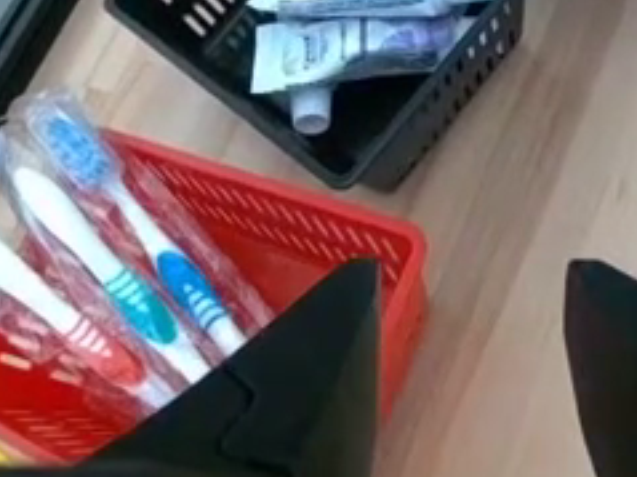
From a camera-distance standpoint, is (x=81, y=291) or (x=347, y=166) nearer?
(x=81, y=291)

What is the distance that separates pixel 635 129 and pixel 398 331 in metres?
0.119

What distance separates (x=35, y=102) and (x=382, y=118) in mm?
133

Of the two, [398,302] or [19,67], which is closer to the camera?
[398,302]

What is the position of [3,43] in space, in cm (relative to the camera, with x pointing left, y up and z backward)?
(15.5, 9.7, -43.7)

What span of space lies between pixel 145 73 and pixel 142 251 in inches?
5.10

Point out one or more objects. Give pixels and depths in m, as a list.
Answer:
- red bin (246, 267): 0.353 m

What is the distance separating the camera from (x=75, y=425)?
32.3cm

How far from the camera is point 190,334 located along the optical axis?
1.014 ft

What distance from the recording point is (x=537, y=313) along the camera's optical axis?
303 mm

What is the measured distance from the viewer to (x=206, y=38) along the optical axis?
0.397 metres

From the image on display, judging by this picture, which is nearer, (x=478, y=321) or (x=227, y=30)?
(x=478, y=321)

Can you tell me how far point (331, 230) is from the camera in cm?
30.1

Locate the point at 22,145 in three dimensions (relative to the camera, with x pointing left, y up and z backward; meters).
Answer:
(0.108, 0.035, -0.326)

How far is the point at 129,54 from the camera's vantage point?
42.5cm

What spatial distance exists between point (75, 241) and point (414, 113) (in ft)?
0.418

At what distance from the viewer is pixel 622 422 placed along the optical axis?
0.280 ft

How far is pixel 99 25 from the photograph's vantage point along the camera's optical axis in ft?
1.438
